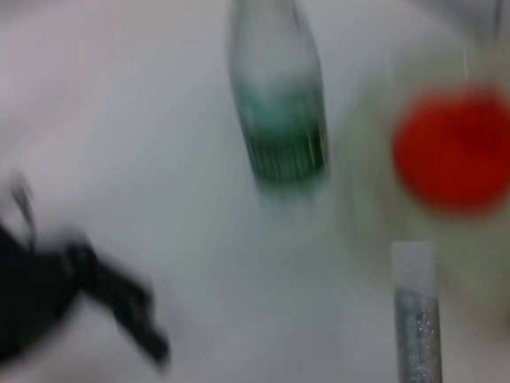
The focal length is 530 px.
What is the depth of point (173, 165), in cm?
47.5
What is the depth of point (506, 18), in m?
0.481
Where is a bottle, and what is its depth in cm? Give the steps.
Location: (279, 98)
Edge pixels: (232, 94), (322, 84)
Apparent span = sqrt((322 - 232)**2 + (94 - 84)**2) = 91 px
Physical span ~ 5.9 cm
Depth = focal length * physical span / apparent span = 530 * 5.9 / 91 = 34.4 cm
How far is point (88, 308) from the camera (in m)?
0.388
